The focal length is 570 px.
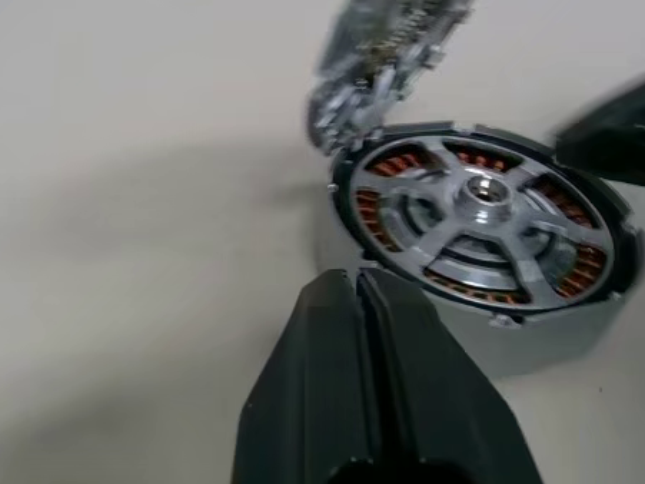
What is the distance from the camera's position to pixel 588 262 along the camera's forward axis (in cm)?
17.1

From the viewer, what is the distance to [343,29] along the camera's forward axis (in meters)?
0.14

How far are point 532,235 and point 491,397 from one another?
0.12 m

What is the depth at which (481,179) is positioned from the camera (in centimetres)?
18.7

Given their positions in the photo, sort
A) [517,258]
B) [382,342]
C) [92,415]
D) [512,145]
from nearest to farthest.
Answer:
[382,342], [92,415], [517,258], [512,145]

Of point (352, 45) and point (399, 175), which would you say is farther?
point (399, 175)

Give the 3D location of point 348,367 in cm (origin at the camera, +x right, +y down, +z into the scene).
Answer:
(0.3, 1.5, 6.8)

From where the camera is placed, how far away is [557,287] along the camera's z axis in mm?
162

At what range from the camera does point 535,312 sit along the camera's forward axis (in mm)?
153

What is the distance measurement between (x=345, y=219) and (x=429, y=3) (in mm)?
67

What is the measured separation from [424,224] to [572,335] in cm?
5.7

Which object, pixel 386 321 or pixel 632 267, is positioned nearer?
pixel 386 321

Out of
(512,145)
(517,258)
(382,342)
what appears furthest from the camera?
(512,145)

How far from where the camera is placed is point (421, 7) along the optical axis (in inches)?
6.29

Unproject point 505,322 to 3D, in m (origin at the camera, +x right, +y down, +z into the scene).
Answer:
(0.049, 0.022, 0.153)

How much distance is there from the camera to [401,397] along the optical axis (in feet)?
0.21

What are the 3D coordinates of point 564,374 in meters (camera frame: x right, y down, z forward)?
(0.070, 0.039, 0.166)

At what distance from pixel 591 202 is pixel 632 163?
28 millimetres

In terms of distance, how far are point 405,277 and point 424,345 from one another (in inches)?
3.26

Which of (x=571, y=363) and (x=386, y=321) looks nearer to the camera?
(x=386, y=321)

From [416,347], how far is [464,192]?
0.378ft

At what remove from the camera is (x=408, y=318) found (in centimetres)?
7.6

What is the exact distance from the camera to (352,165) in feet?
0.60
